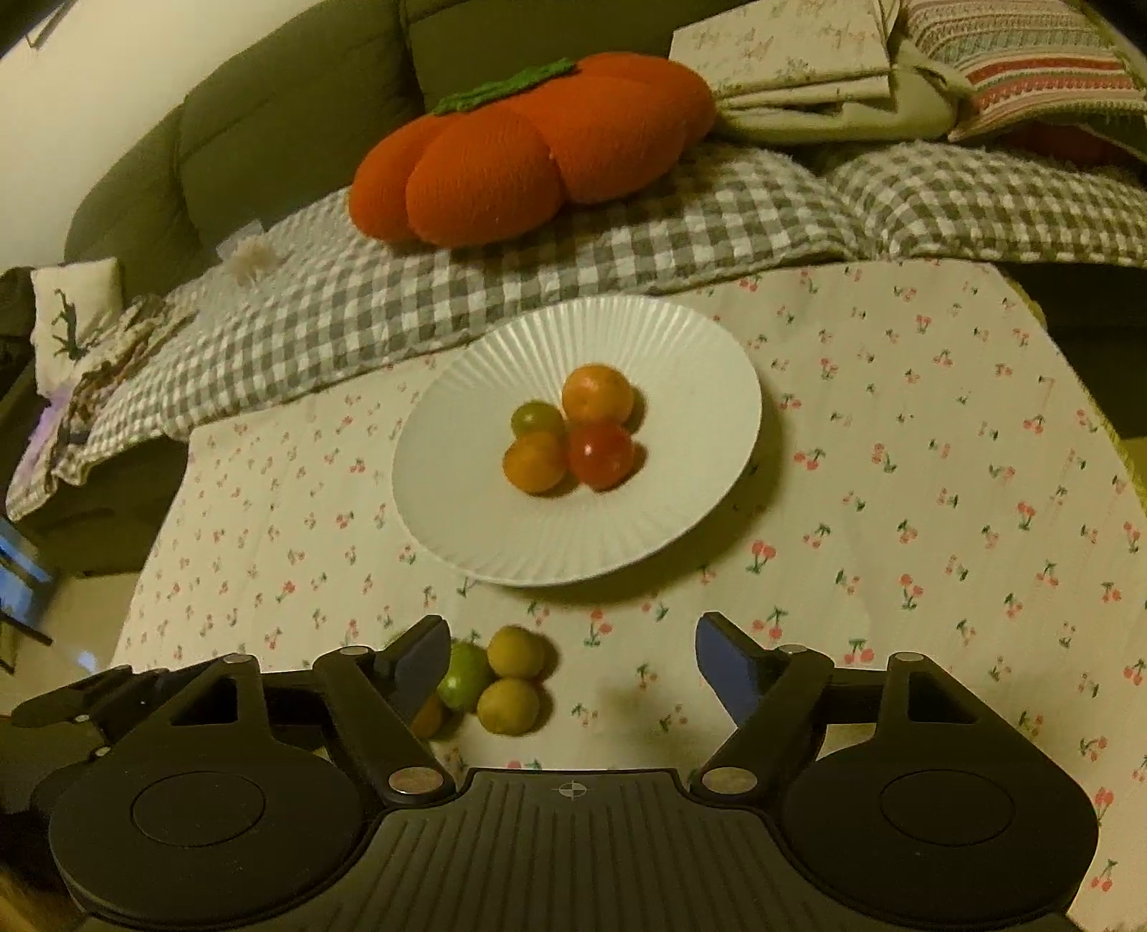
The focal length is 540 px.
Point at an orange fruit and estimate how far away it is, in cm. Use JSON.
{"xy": [595, 393], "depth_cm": 29.8}
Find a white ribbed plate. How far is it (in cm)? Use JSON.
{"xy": [456, 502], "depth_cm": 29.6}
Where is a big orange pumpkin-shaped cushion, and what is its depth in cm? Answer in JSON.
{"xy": [479, 176], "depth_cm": 34.9}
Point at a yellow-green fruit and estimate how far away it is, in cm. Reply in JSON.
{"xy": [511, 703], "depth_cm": 22.4}
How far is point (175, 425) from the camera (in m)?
0.502
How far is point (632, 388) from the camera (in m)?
0.305
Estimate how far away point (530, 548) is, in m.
0.262
